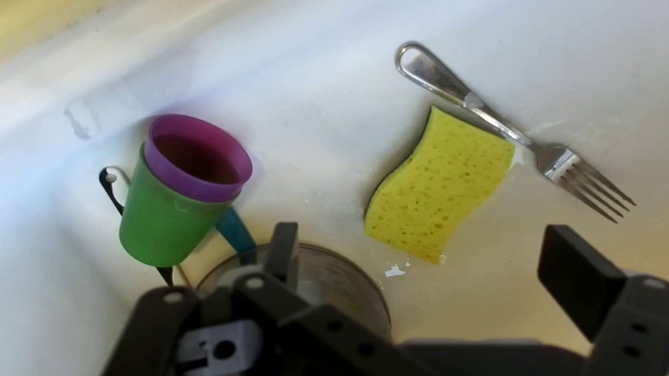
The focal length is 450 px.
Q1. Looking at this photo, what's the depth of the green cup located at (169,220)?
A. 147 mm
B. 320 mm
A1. B

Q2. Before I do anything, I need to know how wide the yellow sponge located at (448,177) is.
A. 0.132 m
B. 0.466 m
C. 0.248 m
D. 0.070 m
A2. D

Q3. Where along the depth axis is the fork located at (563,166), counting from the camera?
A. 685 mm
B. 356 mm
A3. B

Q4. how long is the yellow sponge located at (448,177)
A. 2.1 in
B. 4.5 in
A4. B

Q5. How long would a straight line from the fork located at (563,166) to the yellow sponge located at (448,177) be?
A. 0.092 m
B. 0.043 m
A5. A

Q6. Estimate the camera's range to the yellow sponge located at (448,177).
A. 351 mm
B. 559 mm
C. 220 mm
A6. A

